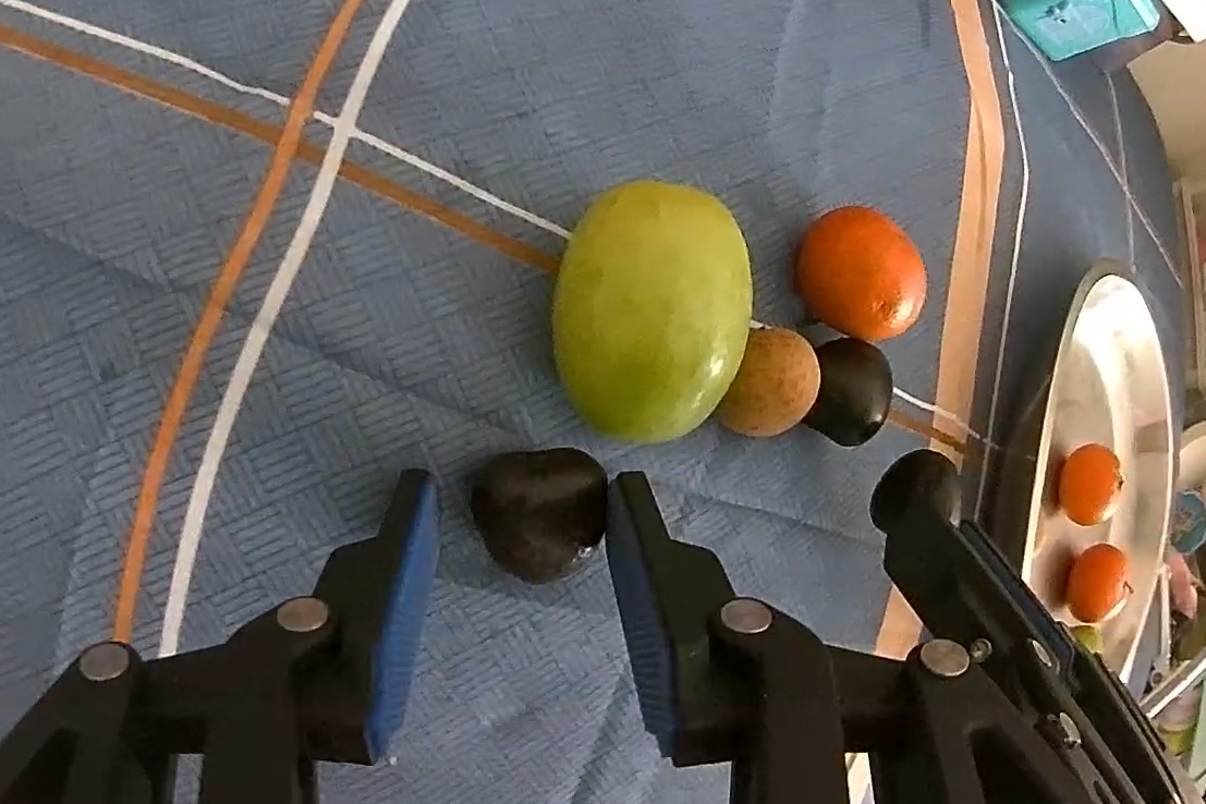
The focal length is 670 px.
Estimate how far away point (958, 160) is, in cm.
20.1
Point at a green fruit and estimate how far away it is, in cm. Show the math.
Location: (653, 295)
Edges: (630, 440), (671, 184)
Apparent size = √((671 - 630)² + (440 - 184)²) = 259 px
True size ≈ 4.8 cm
Distance = focal length × true size / apparent size = 670 × 4.8 / 259 = 12.4 cm
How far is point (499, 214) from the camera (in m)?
0.139
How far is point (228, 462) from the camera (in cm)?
11.4
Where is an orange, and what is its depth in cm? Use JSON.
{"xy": [859, 266], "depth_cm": 14.7}
